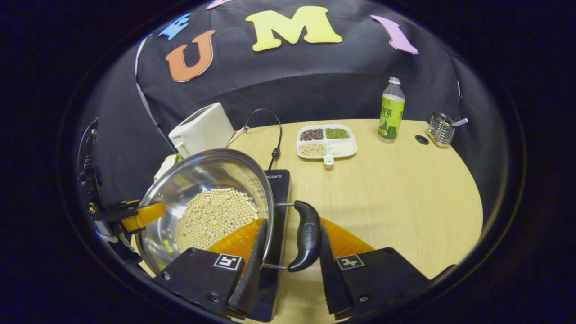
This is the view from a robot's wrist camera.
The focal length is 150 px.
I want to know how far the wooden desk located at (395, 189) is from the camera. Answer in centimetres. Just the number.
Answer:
24.1
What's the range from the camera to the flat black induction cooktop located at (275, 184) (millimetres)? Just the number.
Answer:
243
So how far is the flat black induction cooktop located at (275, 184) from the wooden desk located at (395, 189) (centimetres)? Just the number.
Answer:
25.1
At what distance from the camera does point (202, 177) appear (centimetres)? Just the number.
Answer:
23.4
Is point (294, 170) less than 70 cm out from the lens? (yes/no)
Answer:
yes
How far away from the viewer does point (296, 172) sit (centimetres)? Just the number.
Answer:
33.5
